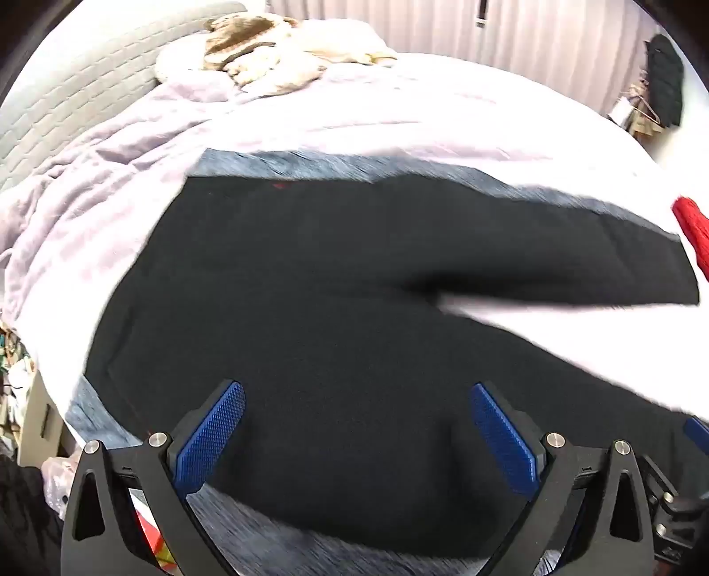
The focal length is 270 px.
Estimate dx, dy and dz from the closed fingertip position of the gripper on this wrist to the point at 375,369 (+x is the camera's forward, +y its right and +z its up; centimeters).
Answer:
(0.9, 1.0, -0.2)

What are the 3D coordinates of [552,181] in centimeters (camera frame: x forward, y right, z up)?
(24.5, 23.8, 14.3)

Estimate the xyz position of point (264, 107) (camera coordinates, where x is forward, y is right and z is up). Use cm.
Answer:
(31.5, -13.5, 28.5)

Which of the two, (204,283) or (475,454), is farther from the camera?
(204,283)

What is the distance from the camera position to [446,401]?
128 millimetres

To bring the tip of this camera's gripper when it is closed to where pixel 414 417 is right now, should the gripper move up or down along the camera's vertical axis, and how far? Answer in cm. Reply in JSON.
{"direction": "down", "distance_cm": 2.3}

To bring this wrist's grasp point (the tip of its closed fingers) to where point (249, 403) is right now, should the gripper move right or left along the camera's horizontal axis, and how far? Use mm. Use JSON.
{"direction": "left", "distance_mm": 56}

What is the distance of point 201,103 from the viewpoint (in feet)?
1.214

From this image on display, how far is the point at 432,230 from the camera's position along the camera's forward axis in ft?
0.617

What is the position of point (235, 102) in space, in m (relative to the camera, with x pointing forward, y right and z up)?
(0.361, -0.216, 0.355)

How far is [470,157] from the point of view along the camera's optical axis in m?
0.255

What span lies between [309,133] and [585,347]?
0.339 metres

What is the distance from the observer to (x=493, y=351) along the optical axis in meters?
0.144

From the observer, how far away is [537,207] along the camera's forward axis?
0.677 feet

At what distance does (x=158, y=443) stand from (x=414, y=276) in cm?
16.2

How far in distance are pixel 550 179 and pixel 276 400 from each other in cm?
35.9

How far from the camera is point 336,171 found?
234 mm

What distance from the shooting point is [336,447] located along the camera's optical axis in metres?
0.118

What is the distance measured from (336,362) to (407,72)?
26.17 inches

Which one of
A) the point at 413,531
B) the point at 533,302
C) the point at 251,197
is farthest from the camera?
the point at 251,197

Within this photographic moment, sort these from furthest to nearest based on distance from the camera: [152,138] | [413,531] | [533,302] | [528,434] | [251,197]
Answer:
[152,138], [251,197], [533,302], [413,531], [528,434]

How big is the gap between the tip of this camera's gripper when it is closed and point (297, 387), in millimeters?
33

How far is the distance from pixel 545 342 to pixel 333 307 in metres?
0.146

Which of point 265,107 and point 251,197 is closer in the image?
point 251,197

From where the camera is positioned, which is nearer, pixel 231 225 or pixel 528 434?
pixel 528 434

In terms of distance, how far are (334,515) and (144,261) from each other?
238 millimetres

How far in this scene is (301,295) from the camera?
167 millimetres
